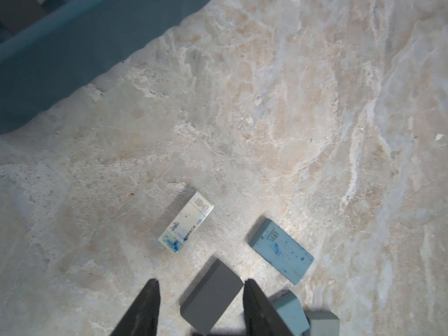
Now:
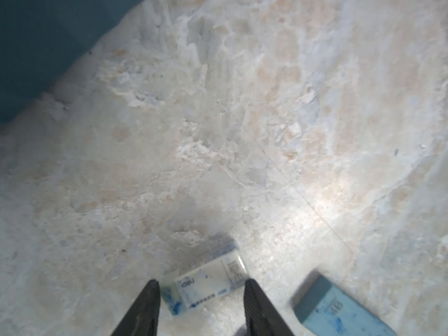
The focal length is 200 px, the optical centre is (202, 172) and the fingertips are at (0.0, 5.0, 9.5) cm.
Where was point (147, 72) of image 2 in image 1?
[158, 77]
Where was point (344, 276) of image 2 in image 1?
[281, 220]
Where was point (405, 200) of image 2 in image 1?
[317, 171]
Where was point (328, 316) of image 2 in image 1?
[269, 242]
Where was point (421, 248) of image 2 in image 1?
[329, 203]
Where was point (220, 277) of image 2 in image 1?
[197, 214]
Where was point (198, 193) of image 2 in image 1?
[187, 157]
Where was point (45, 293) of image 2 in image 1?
[69, 224]
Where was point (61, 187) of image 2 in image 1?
[92, 145]
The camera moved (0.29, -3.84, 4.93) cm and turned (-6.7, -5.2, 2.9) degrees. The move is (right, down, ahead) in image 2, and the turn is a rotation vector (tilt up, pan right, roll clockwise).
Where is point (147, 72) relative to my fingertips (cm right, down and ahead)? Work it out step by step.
Same point in image 1: (158, 77)
Lens distortion: small
Corrected for the turn = (158, 77) rotated by (6.7, 5.2, -2.9) degrees = (169, 51)
Parallax in x = 169 - 147 = 22 px
Pixels from centre = 169 - 202 = -33 px
Depth = (focal length * move right - pixels from centre * move ahead) / parallax = (200 * 0.29 - (-33) * 4.93) / 22 = (58 - (-162.69)) / 22 = 220.69 / 22 = 10.0 cm
Right of the camera ~ -2.8 cm
Down from the camera ~ -4.7 cm
From the fingertips = (right, down, depth) - fingertips = (-2.8, -4.7, 10.0) - (0.0, 5.0, 9.5) = (-2.8, -9.7, 0.5) cm
Would closing now pinch that exact spot? no
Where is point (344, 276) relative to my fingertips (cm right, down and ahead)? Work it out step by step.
Same point in image 1: (281, 220)
Lens distortion: small
Corrected for the turn = (281, 220) rotated by (6.7, 5.2, -2.9) degrees = (303, 193)
Parallax in y = 193 - 276 = -83 px
Pixels from centre = 193 - 172 = 21 px
Depth = (focal length * move down - pixels from centre * move ahead) / parallax = (200 * (-3.84) - 21 * 4.93) / (-83) = (-768 - 103.53) / (-83) = -871.53 / (-83) = 10.5 cm
Right of the camera ~ 7.4 cm
Down from the camera ~ 5.1 cm
From the fingertips = (right, down, depth) - fingertips = (7.4, 5.1, 10.5) - (0.0, 5.0, 9.5) = (7.4, 0.1, 1.0) cm
Would closing now pinch that exact spot? no
